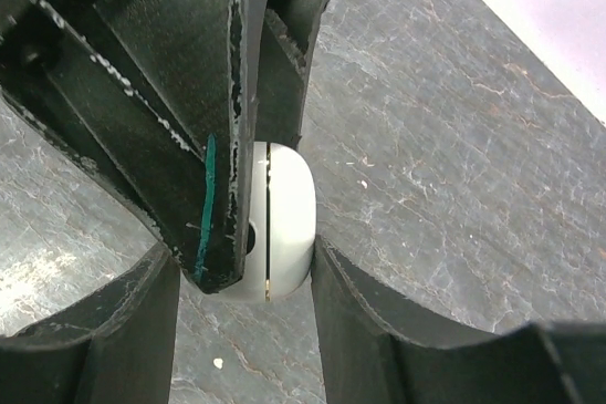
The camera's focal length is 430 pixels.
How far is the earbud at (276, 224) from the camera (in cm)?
13.6
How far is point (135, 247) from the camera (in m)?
0.320
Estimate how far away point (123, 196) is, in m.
0.110
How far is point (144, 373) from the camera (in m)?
0.091
